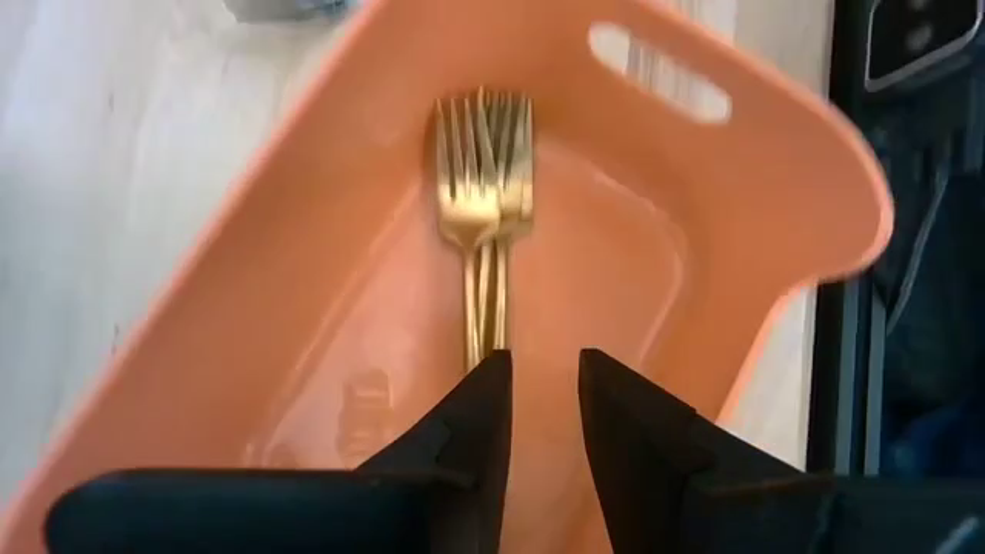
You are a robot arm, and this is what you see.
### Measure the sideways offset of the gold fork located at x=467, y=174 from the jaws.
21mm to the left

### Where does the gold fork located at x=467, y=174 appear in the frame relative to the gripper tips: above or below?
above

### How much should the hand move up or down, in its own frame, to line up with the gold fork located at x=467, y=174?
30mm up

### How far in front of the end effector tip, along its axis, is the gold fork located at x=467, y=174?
87mm

